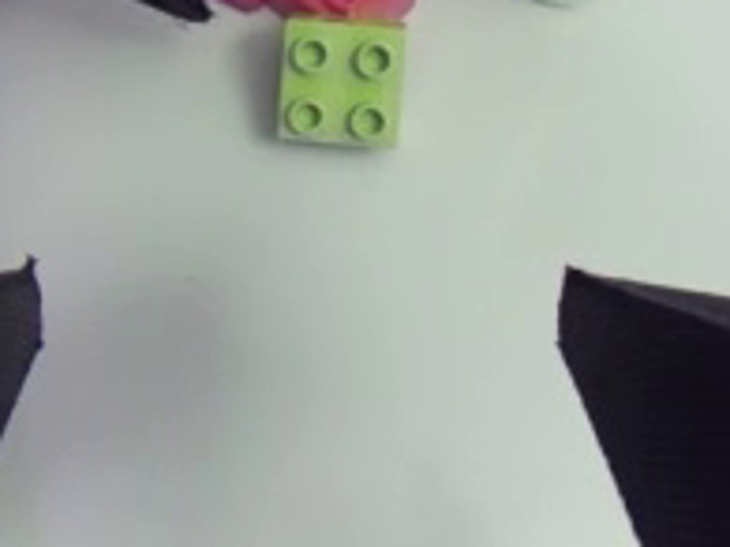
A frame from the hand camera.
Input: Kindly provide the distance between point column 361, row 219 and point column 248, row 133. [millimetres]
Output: 40mm
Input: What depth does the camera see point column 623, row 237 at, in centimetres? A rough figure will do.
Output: 23cm
